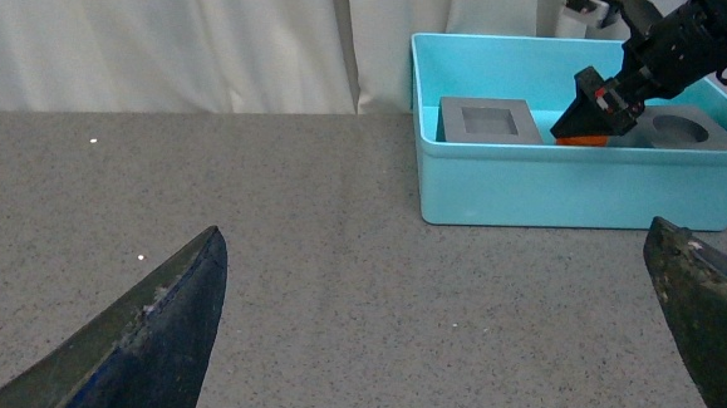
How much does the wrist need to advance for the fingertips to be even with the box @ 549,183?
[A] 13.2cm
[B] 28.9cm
B
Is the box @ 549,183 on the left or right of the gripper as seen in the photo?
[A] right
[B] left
A
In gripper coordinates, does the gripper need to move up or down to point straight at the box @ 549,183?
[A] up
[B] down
B
